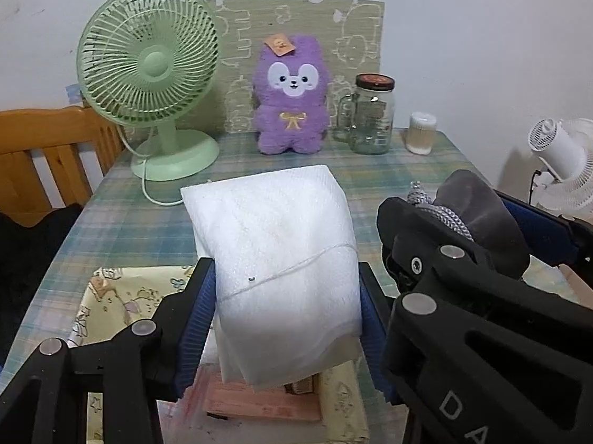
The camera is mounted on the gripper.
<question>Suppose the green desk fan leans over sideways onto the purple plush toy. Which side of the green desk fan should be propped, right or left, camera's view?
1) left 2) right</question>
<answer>2</answer>
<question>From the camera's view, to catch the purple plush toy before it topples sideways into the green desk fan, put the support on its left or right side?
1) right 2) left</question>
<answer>2</answer>
